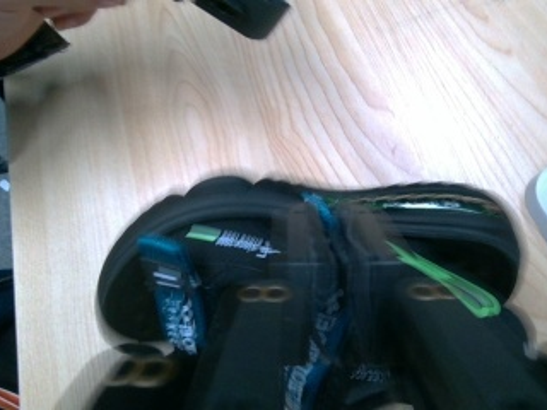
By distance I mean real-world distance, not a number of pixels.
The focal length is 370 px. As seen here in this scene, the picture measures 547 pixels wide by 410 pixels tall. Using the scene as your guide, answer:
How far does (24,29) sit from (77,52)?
86mm

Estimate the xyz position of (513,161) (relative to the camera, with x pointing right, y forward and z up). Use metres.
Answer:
(0.150, 0.222, 0.027)

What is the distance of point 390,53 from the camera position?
0.261 m

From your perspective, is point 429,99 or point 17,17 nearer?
point 17,17

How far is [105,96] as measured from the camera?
0.905ft

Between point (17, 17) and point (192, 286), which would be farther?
point (17, 17)

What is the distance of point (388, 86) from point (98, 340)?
24.1 centimetres

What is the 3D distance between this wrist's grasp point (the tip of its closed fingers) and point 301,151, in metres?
0.137

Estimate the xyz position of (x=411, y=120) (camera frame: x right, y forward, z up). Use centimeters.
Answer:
(9.1, 24.0, 5.6)

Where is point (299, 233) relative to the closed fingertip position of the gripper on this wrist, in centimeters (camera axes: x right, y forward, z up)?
(-0.8, -1.3, -0.1)

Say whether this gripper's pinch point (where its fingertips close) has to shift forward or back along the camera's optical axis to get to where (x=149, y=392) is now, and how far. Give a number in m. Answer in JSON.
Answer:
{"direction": "back", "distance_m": 0.056}

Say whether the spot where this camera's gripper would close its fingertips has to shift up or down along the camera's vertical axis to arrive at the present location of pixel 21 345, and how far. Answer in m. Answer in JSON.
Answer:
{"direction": "down", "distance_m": 0.074}

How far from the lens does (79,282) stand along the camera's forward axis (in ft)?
0.747

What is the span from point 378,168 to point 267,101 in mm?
90

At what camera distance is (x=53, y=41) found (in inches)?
9.57

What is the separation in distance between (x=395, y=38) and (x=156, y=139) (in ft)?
0.609

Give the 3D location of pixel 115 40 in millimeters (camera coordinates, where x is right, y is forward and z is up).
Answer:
(-122, 295, 128)

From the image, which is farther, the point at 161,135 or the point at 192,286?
the point at 161,135

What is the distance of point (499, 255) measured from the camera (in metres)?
0.138

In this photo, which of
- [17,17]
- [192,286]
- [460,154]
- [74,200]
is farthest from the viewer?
[74,200]

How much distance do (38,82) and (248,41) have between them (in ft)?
0.527

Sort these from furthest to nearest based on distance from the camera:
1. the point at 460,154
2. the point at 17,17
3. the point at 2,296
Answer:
the point at 2,296 > the point at 460,154 > the point at 17,17

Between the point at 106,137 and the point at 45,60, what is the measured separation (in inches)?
3.71

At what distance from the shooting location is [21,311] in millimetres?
226

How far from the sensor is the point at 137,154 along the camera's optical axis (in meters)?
0.255

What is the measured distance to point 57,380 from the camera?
0.688ft

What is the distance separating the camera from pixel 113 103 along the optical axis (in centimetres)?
27.3
